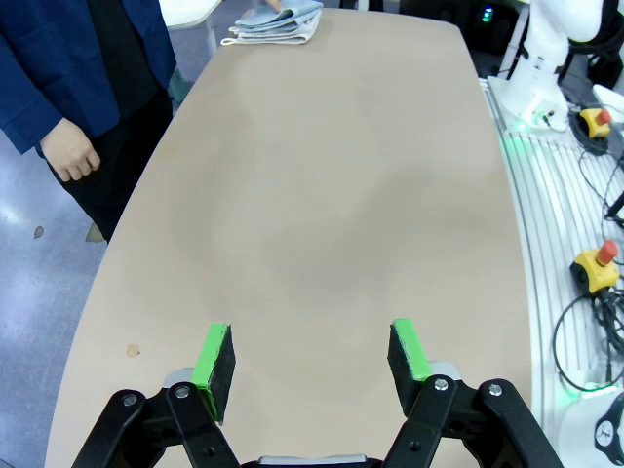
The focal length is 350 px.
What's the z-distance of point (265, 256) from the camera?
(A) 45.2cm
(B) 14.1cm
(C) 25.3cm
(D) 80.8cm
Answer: (A)
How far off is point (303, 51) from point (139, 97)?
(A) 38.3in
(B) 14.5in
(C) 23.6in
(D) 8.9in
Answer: (B)
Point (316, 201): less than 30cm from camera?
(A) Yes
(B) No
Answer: (B)
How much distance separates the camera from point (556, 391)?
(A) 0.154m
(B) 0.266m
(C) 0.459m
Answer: (C)
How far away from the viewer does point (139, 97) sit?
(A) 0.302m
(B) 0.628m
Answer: (B)
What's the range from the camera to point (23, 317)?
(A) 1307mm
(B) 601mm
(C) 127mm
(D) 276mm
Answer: (A)
